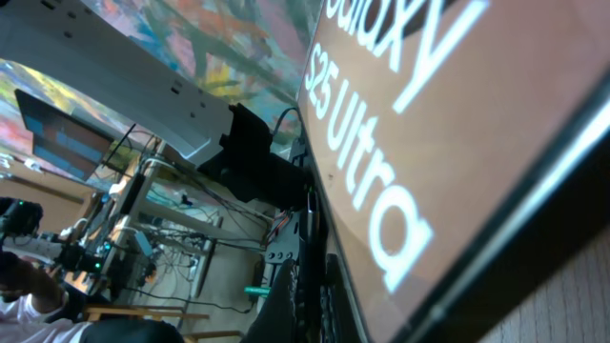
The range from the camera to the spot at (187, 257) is 2.54 metres.
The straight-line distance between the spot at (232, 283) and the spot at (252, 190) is 1.83 metres.
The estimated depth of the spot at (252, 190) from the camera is 0.37 metres.
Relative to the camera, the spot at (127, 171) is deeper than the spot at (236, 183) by 1.43 metres.
